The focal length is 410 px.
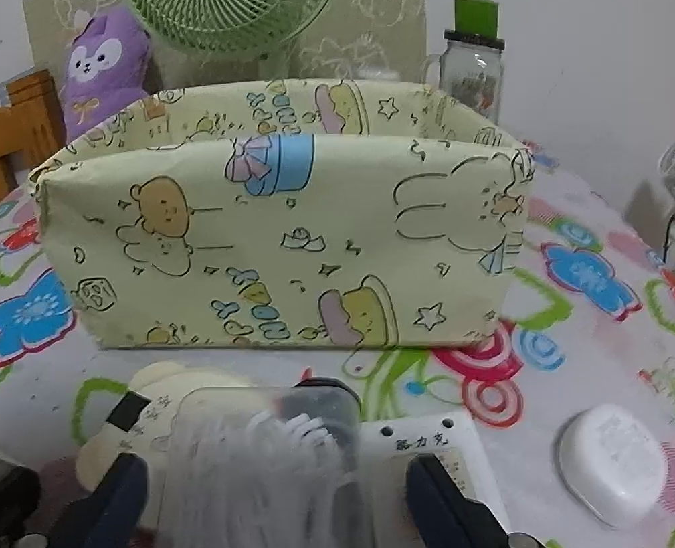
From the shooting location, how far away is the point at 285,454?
0.123m

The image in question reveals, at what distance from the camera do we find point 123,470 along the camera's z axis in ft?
0.283

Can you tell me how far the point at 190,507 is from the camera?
11.0 centimetres

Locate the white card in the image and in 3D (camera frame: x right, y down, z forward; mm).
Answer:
[425, 444], at (31, 55, 127)

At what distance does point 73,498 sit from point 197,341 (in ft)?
0.292

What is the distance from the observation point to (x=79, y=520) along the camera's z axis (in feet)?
0.212

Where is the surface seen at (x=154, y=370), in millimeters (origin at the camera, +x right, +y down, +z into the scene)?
(-79, 40, 162)

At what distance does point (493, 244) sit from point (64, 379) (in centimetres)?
20.5

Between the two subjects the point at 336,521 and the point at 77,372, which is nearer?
the point at 336,521

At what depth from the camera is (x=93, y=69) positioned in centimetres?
42.6

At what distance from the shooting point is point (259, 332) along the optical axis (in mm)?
175

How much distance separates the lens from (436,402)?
0.542 ft

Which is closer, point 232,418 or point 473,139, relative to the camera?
point 232,418

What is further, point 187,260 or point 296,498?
point 187,260

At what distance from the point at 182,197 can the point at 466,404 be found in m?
0.138

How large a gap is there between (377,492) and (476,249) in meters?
0.096

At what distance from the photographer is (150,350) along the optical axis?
0.184m

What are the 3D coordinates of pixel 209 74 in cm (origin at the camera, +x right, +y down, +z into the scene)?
(-17.0, -29.7, 53.0)
